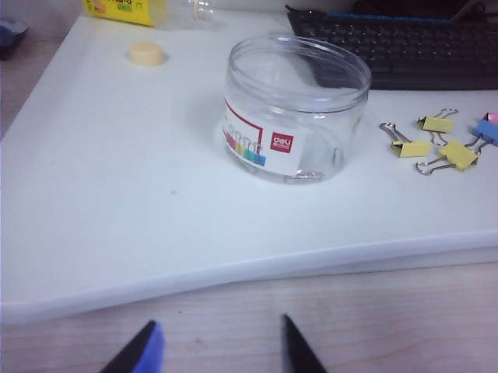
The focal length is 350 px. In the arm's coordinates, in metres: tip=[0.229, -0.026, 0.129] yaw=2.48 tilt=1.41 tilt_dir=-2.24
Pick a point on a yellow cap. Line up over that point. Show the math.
Yellow cap: at (144, 54)
Going straight down, the gripper lands: below the image
Error right in the image ≈ -0.103 m
Error up in the image ≈ 0.309 m
Image right, in the arm's axes = (cos(yaw), sin(yaw)) = (cos(2.48), sin(2.48)) = (-0.789, 0.614)
Image up, in the arm's axes = (-sin(yaw), cos(yaw)) = (-0.614, -0.789)
Move = error right × image right + error up × image up = -0.103 × (-0.789, 0.614) + 0.309 × (-0.614, -0.789) = (-0.108, -0.307) m
Goal = tip + move = (0.229, -0.026) + (-0.108, -0.307) = (0.121, -0.333) m
Length of the move = √((-0.108)² + (-0.307)²) = 0.325 m
Lined up already (within 0.02 m)? 0.325 ≥ 0.02, so no
